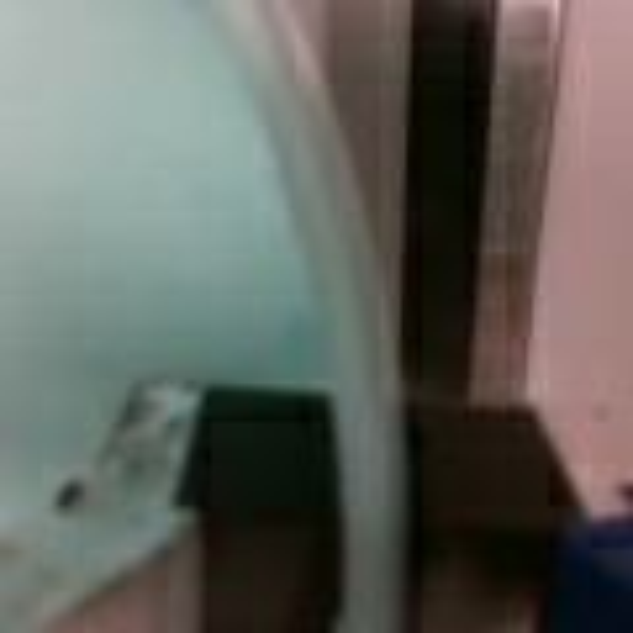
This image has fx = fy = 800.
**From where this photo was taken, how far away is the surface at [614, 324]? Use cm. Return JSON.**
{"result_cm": 21.6}

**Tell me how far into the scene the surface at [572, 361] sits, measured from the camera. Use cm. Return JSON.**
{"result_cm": 21.6}

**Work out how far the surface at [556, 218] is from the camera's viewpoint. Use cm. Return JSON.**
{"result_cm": 20.8}

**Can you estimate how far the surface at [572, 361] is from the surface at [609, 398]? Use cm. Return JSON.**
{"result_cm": 1.5}

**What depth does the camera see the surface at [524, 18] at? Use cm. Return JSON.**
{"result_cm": 17.3}

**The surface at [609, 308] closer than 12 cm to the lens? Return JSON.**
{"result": false}

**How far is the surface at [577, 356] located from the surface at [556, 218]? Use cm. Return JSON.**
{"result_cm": 3.7}

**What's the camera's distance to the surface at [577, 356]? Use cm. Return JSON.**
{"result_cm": 21.6}

